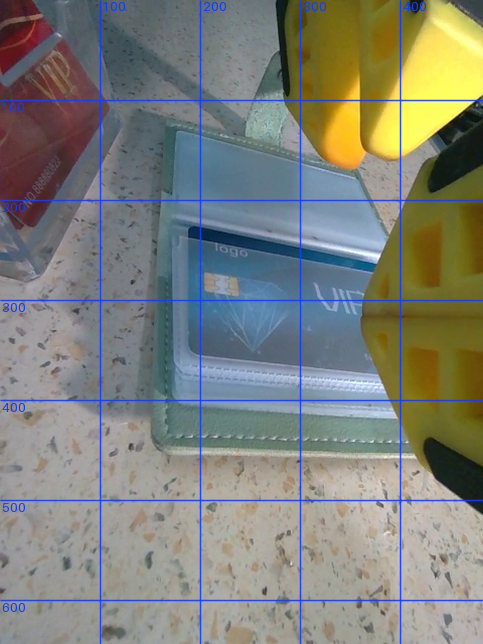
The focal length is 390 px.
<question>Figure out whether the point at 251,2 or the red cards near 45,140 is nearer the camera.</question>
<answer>The red cards near 45,140</answer>
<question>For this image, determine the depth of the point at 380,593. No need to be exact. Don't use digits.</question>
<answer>Nine centimetres</answer>
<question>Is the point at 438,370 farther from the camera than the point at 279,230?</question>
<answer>No</answer>
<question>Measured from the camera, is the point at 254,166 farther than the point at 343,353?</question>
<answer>Yes</answer>
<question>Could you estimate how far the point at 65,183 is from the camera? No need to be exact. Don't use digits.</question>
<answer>Thirteen centimetres</answer>
